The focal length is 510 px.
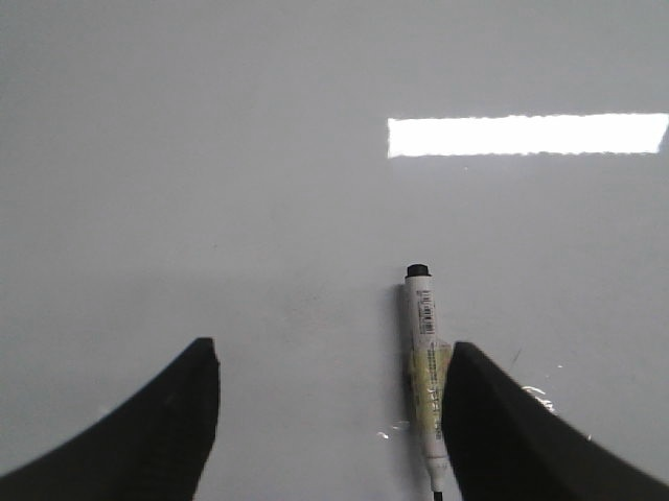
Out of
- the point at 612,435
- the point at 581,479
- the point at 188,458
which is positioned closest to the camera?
the point at 581,479

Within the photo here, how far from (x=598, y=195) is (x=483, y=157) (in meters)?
0.078

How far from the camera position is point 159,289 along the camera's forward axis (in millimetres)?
327

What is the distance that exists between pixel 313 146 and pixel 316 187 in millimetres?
29

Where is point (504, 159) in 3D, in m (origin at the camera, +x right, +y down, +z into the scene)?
(0.114, -0.048, 0.348)

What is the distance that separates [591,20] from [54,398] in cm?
43.5

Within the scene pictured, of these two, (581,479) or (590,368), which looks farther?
(590,368)

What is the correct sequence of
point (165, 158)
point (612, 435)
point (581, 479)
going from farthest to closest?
point (165, 158)
point (612, 435)
point (581, 479)

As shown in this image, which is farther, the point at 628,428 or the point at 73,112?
the point at 73,112

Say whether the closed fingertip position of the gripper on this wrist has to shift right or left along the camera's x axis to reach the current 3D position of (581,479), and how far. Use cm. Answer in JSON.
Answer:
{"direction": "right", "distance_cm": 3.2}

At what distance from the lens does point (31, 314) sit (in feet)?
1.059

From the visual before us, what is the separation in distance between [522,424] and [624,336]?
0.934 ft

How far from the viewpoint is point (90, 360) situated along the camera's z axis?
0.317 meters

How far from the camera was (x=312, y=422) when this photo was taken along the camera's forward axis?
309 millimetres

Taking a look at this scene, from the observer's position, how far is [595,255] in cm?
33.2

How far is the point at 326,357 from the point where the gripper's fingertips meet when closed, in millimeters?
207

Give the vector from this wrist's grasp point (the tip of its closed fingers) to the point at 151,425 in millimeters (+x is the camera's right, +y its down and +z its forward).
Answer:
(-27, -4, -39)

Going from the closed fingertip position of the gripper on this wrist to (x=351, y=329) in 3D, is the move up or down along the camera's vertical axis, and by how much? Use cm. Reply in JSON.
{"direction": "down", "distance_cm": 2.9}

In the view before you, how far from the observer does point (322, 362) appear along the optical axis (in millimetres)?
317

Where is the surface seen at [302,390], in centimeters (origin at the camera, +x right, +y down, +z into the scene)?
(-2.0, 9.8, 31.3)

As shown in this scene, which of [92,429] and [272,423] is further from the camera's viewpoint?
[272,423]

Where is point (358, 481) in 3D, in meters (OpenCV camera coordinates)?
(0.013, 0.147, 0.302)

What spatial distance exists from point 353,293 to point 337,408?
0.070 metres

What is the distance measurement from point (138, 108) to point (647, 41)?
0.360m

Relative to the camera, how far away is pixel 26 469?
6.5 centimetres

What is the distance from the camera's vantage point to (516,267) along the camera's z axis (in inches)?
13.01

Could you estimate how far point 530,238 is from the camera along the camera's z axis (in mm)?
335
